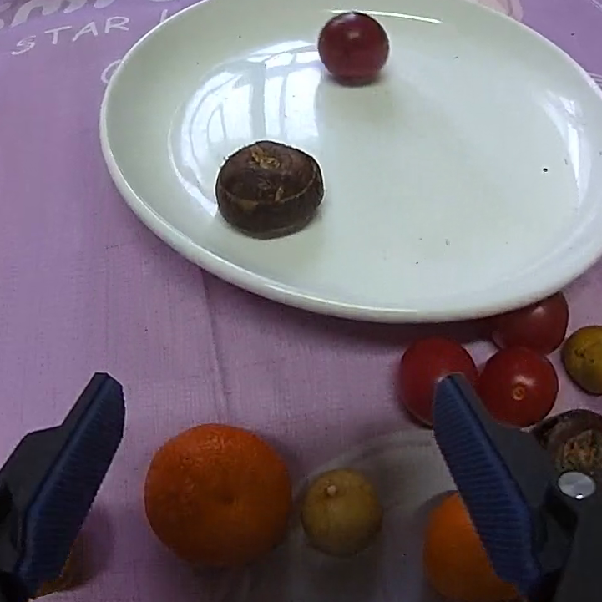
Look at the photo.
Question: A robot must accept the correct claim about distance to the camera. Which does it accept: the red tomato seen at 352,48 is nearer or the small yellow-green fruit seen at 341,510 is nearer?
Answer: the small yellow-green fruit is nearer

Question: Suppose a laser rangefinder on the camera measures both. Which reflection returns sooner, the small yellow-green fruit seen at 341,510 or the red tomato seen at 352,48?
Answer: the small yellow-green fruit

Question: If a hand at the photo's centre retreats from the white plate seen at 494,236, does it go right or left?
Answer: left

